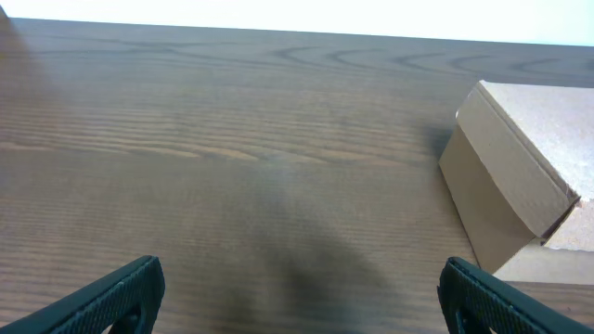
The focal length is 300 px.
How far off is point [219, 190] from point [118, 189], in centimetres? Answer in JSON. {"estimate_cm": 9.6}
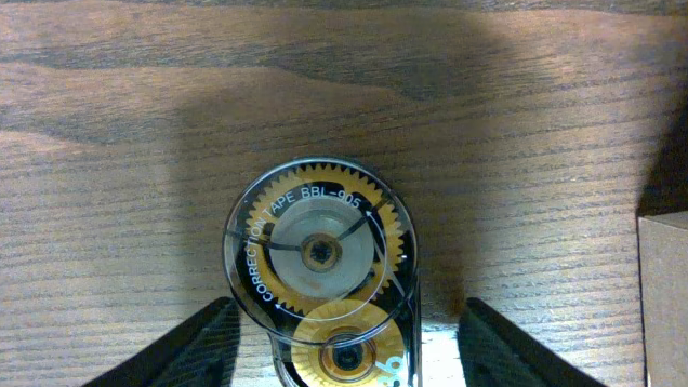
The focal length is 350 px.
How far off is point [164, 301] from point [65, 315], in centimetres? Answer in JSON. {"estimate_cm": 3.0}
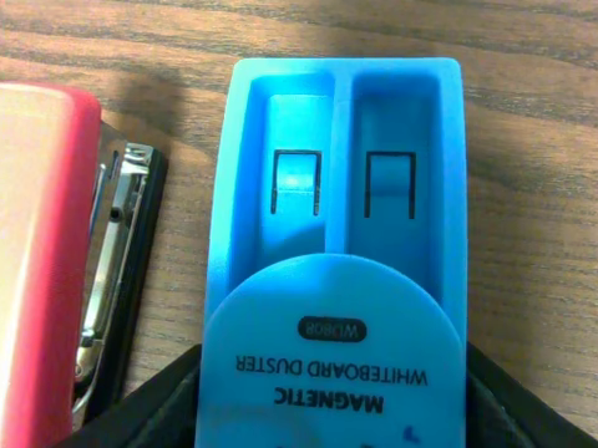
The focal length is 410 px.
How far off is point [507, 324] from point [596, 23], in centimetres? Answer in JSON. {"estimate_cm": 8.3}
